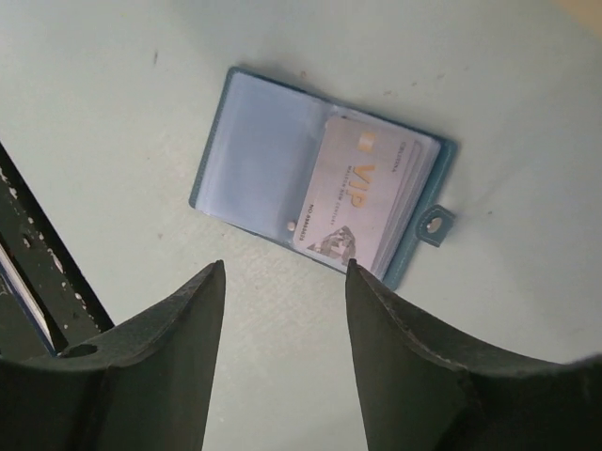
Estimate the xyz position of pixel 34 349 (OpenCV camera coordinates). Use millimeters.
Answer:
(-245, 113, 361)

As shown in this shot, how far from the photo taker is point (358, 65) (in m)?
0.257

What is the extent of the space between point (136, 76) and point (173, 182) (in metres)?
0.086

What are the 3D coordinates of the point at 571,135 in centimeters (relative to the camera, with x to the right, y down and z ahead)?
(15.1, -5.0, 22.9)

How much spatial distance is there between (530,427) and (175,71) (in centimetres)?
30.7

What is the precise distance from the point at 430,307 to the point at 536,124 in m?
0.125

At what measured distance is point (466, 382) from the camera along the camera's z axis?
0.051 metres

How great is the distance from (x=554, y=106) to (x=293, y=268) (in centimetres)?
18.5

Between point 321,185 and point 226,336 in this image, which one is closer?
point 321,185

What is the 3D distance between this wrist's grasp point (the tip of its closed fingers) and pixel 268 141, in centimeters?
13.5

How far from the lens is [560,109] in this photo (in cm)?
22.9

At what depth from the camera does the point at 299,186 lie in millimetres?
266

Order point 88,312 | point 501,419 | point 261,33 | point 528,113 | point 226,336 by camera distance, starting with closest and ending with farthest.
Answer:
point 501,419
point 528,113
point 261,33
point 226,336
point 88,312

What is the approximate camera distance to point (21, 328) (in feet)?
1.188

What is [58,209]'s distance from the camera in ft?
1.118

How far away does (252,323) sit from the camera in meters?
0.300

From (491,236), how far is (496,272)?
23mm

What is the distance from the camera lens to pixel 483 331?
0.837 feet

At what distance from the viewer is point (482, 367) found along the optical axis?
0.062m

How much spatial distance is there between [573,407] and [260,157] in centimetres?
24.2

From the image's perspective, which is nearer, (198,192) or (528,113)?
(528,113)

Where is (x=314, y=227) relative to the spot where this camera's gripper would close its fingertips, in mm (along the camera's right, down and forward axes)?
(15, -15, 113)

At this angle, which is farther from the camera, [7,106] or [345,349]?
[7,106]

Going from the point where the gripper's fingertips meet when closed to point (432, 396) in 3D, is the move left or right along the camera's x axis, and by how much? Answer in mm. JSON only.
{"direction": "right", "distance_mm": 26}

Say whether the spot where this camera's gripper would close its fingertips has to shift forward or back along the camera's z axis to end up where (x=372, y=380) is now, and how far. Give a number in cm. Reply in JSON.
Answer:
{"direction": "back", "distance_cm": 4.8}

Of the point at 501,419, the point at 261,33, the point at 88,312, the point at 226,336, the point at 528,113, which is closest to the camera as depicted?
the point at 501,419

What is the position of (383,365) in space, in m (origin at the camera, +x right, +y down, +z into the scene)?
(0.018, 0.031, 0.091)
